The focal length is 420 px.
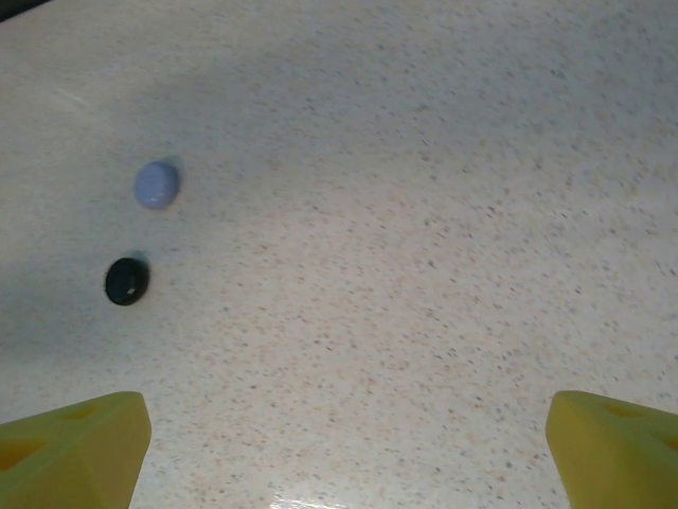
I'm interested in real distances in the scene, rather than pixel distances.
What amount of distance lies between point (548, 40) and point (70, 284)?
1.732 feet

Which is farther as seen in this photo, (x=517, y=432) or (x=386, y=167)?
(x=386, y=167)

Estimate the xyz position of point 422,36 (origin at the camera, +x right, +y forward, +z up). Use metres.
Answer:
(0.069, 0.349, 0.188)

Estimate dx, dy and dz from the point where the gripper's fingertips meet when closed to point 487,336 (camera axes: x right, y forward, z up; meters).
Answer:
(0.100, 0.193, -0.019)

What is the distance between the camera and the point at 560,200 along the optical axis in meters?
0.28

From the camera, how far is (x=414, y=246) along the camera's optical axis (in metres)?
0.32

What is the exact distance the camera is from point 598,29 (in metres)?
0.29

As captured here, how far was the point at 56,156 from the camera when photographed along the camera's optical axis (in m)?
0.53

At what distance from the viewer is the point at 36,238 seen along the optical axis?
0.51 meters

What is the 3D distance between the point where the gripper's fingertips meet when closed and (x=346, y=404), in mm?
236

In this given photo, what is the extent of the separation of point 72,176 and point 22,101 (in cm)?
18.7

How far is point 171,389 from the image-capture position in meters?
0.39

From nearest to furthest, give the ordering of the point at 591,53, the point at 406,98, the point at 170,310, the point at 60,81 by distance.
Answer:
1. the point at 591,53
2. the point at 406,98
3. the point at 170,310
4. the point at 60,81

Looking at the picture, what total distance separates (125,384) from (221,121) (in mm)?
281

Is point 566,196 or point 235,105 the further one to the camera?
point 235,105

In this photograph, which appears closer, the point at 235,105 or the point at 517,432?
the point at 517,432

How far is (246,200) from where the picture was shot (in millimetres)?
391

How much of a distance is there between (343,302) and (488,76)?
0.21 meters

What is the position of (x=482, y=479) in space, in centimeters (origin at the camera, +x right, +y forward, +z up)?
(9.4, 27.1, -14.6)

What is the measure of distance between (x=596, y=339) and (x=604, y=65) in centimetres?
19.1

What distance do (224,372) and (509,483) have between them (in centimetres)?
23.9

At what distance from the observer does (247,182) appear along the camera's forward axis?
39.4 centimetres

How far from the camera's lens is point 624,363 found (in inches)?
9.95

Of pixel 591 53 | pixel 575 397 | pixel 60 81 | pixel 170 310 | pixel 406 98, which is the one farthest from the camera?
pixel 60 81

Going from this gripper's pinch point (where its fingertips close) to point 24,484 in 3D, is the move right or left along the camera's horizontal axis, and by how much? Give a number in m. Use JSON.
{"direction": "left", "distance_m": 0.047}

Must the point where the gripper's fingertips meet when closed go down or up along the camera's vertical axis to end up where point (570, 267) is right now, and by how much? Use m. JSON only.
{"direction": "up", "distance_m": 0.029}

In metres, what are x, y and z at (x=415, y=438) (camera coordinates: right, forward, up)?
(0.053, 0.293, -0.127)
